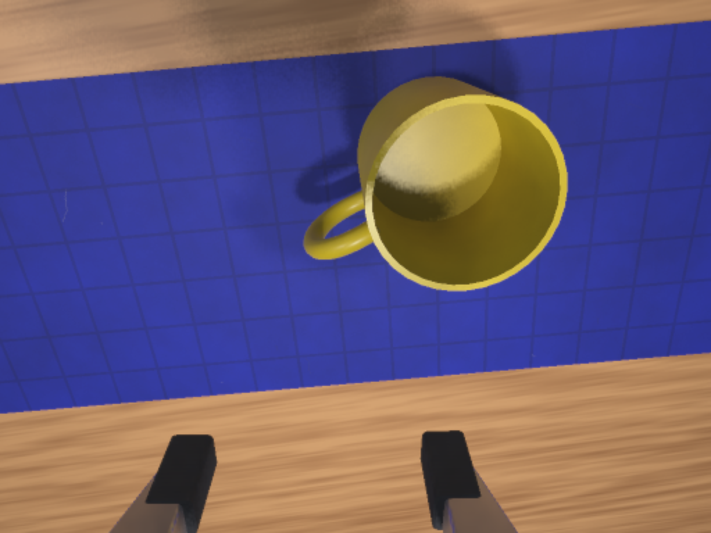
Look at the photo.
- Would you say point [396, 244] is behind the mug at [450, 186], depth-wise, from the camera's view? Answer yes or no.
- no
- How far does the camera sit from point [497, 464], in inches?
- about 15.6 in
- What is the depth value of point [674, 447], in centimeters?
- about 39.5 cm
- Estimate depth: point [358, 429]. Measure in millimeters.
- about 378 mm
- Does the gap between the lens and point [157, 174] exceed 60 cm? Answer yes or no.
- no
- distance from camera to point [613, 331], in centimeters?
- about 34.7 cm
